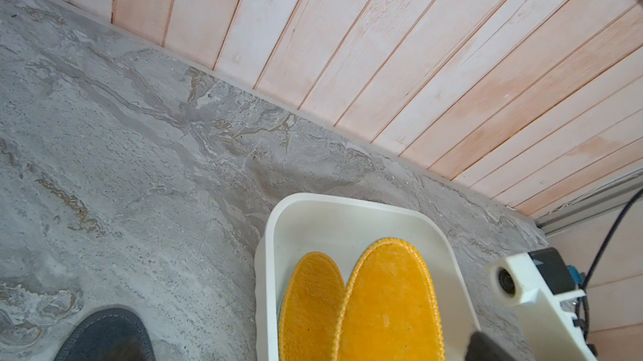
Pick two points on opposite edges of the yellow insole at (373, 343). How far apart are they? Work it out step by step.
Actual size ≈ 7.3 cm
Edge pixels: (333, 343), (443, 343)
Apparent size = 443 - 333 = 110 px
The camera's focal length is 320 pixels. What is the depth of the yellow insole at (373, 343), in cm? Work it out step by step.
Distance from the camera = focal length * actual size / apparent size = 320 * 7.3 / 110 = 21.2 cm
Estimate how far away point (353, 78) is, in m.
0.474
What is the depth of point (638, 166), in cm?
58.7
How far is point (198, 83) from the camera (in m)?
0.416
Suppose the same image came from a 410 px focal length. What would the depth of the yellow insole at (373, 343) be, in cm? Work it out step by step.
Distance from the camera = focal length * actual size / apparent size = 410 * 7.3 / 110 = 27.2 cm
